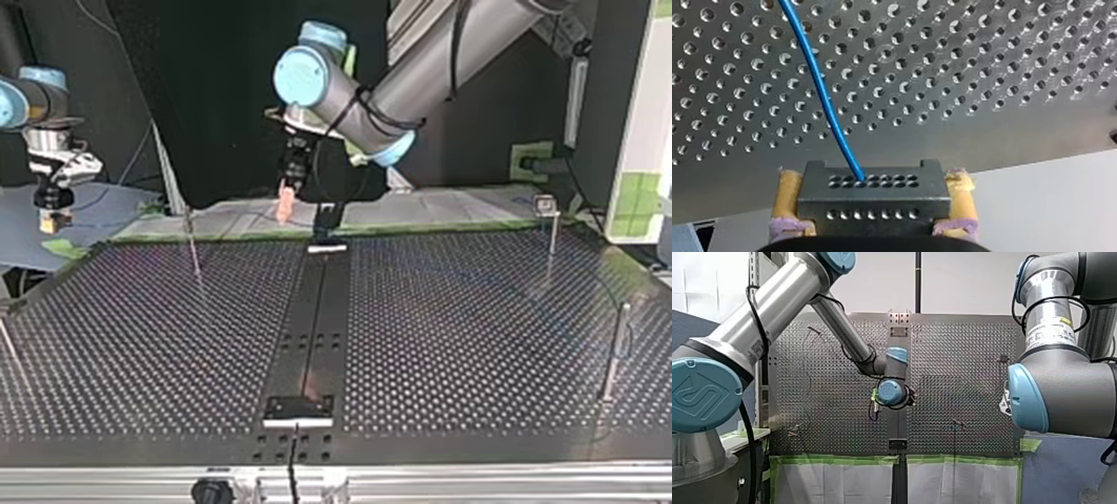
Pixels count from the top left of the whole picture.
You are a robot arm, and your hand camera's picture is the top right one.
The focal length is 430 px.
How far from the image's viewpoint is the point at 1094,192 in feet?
2.905

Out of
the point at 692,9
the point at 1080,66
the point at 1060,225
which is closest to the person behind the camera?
the point at 692,9

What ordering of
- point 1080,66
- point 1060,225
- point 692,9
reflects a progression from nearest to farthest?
point 692,9 < point 1080,66 < point 1060,225

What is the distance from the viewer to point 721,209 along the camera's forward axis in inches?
14.35

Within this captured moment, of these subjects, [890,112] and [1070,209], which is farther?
[1070,209]

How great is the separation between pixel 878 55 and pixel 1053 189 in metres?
0.712

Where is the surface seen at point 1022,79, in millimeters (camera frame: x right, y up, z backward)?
(94, 34, -325)

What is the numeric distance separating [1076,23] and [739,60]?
23.2cm

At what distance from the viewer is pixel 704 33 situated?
0.277m

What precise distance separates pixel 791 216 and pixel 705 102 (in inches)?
8.92

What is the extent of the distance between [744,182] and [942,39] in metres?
0.197

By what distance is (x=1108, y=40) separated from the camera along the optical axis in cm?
31.7

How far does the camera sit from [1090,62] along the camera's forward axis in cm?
32.4

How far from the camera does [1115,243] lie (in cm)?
81.5

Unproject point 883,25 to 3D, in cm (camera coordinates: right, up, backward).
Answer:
(-0.8, 6.8, -28.9)

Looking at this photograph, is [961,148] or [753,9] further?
[961,148]

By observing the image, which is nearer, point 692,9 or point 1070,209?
point 692,9

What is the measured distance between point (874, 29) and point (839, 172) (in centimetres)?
18.4

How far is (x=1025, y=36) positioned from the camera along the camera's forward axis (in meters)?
0.305

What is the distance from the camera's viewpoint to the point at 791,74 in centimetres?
30.0

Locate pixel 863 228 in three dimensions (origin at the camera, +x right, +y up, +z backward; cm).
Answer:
(-0.8, -2.7, -11.4)

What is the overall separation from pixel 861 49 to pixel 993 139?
0.135 metres

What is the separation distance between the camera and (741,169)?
343 millimetres
